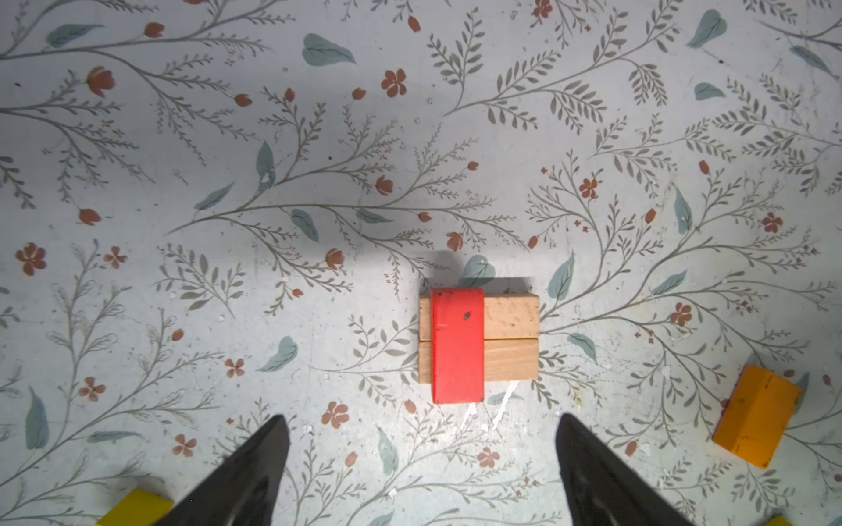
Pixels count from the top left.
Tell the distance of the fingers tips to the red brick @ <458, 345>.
7.5cm.

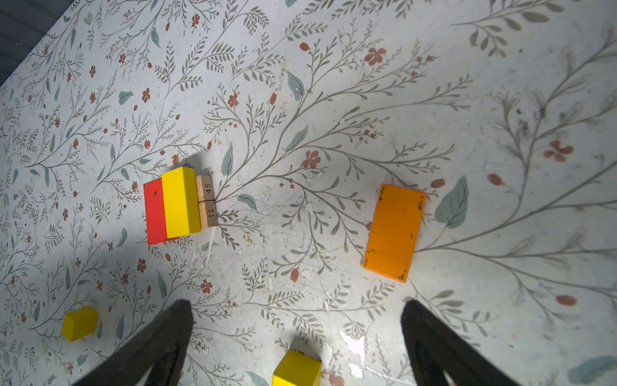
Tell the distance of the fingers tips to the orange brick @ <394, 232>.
8.7cm.

